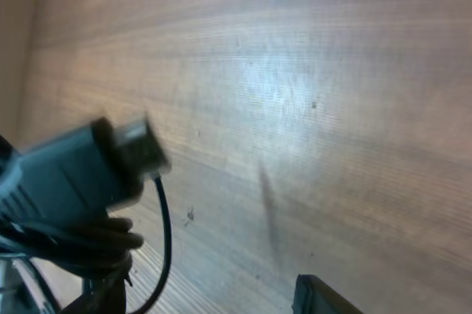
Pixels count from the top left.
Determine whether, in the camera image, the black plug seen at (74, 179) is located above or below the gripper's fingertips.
above
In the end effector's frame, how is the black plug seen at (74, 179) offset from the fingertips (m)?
0.050 to the left / 0.023 up / 0.029 forward
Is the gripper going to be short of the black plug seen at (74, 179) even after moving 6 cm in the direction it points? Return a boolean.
false
